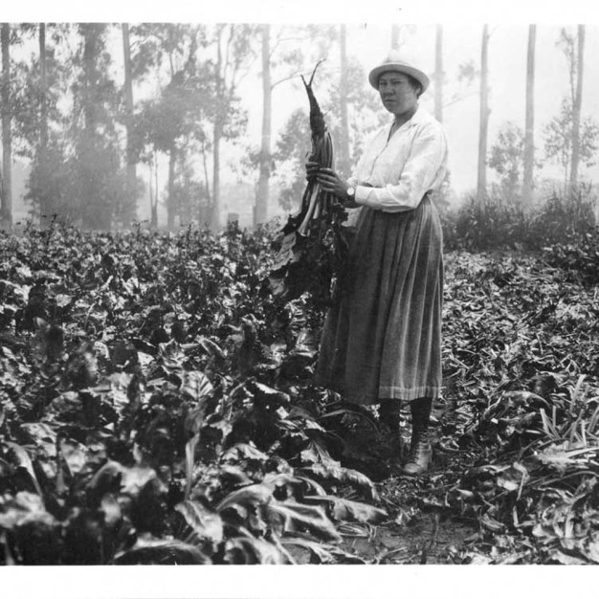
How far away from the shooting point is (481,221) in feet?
35.5

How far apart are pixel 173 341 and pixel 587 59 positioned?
11.4 ft

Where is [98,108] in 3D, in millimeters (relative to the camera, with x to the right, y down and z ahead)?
(-3414, -3235, 10352)

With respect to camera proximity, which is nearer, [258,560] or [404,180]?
[258,560]

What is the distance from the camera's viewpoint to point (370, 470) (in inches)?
107

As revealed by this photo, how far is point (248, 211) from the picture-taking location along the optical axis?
1711 inches

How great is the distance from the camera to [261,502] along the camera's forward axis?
197 cm

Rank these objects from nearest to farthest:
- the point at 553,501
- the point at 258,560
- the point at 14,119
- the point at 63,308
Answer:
the point at 258,560 < the point at 553,501 < the point at 63,308 < the point at 14,119

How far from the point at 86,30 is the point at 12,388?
6138 millimetres

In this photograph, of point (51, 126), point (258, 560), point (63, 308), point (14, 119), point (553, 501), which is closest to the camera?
point (258, 560)

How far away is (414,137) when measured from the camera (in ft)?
8.58

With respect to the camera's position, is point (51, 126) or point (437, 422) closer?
point (437, 422)

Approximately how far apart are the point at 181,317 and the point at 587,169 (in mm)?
8603

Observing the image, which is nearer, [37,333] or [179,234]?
[37,333]

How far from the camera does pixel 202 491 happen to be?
6.14 feet

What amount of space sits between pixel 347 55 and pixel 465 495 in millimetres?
9414

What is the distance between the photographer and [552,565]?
2.09 meters

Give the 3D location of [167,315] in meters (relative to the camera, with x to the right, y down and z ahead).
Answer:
(-0.66, 0.08, 3.08)

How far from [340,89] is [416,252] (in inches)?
505

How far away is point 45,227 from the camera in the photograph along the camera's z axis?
8703 millimetres

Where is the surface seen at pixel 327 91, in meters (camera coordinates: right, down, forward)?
(0.71, -5.20, 15.26)

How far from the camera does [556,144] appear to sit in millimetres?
11008

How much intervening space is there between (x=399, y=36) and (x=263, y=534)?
3.03 m
